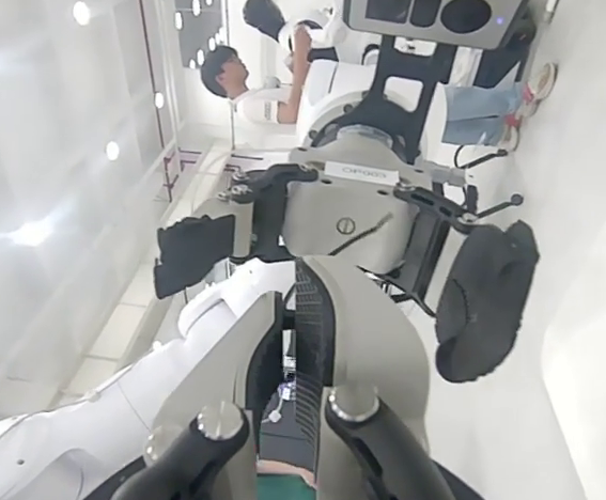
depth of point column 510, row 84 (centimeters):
259
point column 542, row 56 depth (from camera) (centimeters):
241
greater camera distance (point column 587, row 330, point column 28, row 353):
point column 28, row 353
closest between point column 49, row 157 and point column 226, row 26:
point column 49, row 157
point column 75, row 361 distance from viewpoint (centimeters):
499
